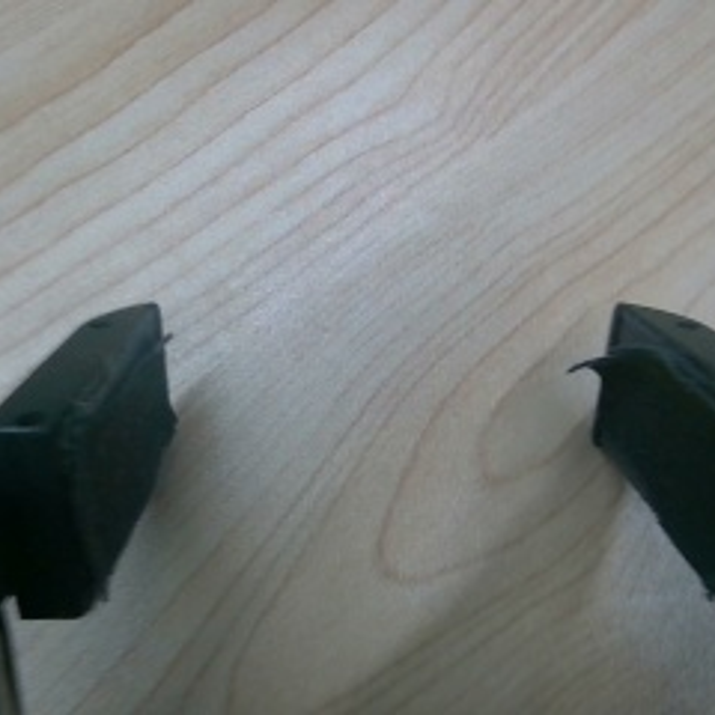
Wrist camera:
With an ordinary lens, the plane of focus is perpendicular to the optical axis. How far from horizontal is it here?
23°
